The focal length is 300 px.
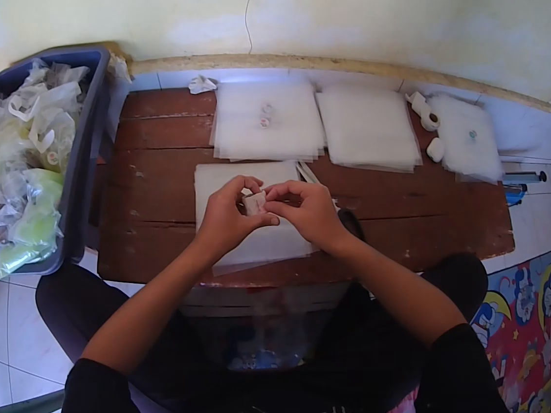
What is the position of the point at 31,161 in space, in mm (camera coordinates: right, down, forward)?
(-427, -73, 395)

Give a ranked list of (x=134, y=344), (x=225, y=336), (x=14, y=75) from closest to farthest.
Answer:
(x=134, y=344), (x=14, y=75), (x=225, y=336)

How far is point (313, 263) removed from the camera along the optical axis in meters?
0.550

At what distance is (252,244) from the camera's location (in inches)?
22.42

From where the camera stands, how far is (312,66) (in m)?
0.633

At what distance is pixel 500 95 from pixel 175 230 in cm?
102.8

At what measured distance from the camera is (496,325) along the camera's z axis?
82.6 cm

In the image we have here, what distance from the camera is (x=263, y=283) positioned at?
523 mm

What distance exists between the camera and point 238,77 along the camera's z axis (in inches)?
24.69

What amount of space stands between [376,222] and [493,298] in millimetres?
756

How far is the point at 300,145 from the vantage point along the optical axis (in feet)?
1.977

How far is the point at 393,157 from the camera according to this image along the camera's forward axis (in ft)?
2.024

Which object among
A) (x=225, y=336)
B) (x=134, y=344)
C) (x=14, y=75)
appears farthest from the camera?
(x=225, y=336)

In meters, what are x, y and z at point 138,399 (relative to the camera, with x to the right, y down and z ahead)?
(-0.202, 0.308, 0.361)

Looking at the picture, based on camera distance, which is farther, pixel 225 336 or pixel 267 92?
pixel 225 336

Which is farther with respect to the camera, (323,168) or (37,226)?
(323,168)

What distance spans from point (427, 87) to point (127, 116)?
0.763m

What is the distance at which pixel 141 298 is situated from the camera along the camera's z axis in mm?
343

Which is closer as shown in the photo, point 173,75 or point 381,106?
point 173,75

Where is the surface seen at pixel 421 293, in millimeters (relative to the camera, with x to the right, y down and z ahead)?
(201, 120, 364)

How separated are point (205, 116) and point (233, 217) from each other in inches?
12.16

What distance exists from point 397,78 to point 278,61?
0.309m

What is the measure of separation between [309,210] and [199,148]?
297 millimetres
